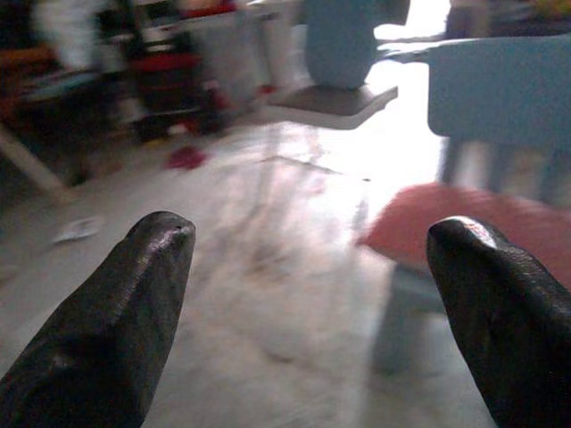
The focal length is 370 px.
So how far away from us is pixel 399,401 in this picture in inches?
31.1 in from the camera.
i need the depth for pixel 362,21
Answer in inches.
About 39.9 in.
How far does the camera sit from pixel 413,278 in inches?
Around 26.0 in.
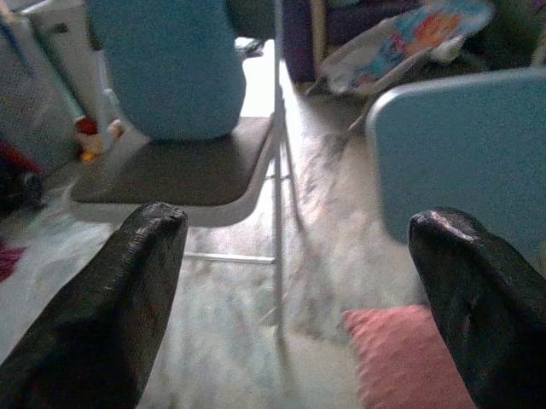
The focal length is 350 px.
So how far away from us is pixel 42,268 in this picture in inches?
39.5 in from the camera.
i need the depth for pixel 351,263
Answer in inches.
About 35.8 in.
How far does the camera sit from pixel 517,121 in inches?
Around 12.4 in.
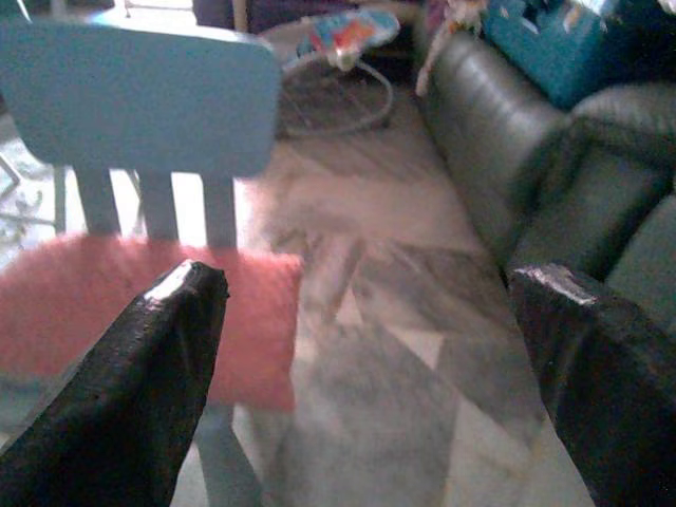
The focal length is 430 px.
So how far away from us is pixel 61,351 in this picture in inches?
19.0 in from the camera.
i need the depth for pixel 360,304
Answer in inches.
About 39.1 in.
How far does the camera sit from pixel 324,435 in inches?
Around 30.6 in.
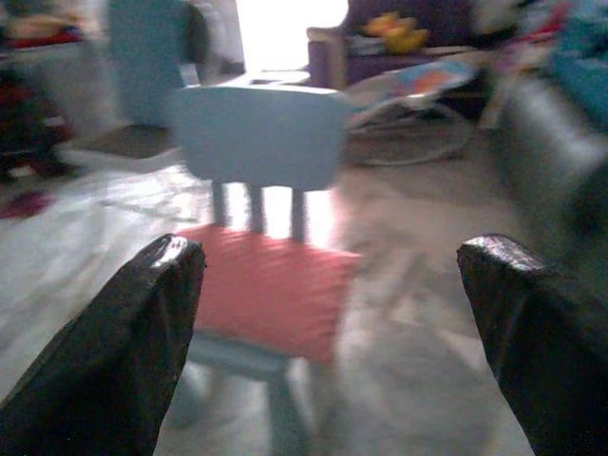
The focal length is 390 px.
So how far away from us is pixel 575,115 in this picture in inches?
37.4 in from the camera.
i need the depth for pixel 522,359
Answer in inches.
About 3.0 in.
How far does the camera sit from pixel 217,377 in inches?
Around 35.2 in.
